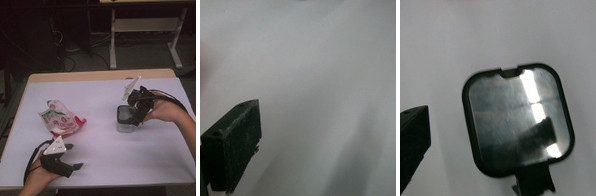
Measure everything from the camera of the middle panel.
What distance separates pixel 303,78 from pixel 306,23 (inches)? 3.4 in
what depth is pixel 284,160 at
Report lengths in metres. 0.125 m
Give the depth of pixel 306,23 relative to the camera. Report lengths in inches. 8.3 in
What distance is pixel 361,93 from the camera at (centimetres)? 15.3 cm
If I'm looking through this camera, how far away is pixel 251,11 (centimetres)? 22.5 cm
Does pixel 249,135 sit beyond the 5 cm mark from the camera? yes
